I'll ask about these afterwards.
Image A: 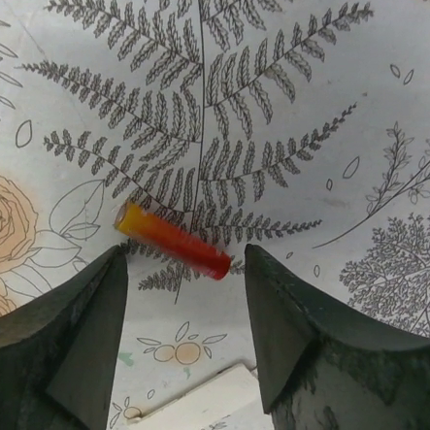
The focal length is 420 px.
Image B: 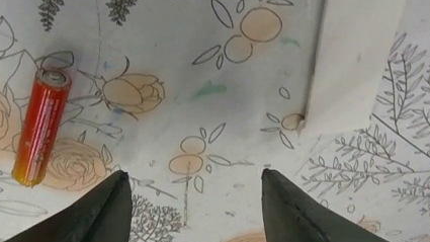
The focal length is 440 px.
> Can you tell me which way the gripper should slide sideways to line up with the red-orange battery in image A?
left
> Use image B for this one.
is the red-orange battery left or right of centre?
left
